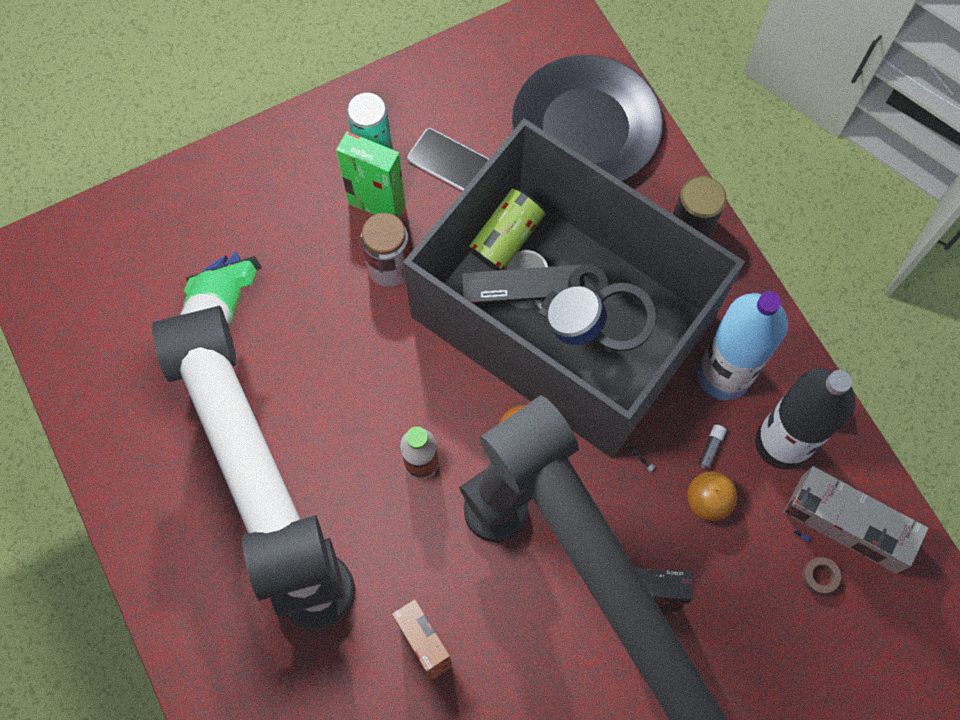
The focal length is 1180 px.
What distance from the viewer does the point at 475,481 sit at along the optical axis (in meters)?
1.67

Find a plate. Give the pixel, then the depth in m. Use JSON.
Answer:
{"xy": [594, 111], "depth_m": 2.052}

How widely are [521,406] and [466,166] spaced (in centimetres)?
45.7

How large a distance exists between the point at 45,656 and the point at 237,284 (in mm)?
1343

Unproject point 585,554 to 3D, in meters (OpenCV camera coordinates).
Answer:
(0.115, 0.213, 1.287)

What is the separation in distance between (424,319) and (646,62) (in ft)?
5.07

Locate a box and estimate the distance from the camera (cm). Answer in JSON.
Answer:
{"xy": [856, 520], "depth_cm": 174.9}

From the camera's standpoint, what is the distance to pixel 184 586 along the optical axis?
178.3 cm

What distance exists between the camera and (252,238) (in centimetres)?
197.4

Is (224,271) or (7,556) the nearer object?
(224,271)

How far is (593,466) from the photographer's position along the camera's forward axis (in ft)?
6.06

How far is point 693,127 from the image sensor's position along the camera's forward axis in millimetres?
3080

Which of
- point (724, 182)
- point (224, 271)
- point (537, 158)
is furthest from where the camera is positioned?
point (724, 182)

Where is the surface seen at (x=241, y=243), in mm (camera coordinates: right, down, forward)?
(-399, -195, 1971)

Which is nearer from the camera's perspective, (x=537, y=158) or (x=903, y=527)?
(x=903, y=527)

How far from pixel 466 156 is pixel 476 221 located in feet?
0.60

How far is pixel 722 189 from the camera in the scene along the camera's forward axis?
1.88 meters

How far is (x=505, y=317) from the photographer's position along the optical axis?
1925mm

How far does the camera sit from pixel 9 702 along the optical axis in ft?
8.53
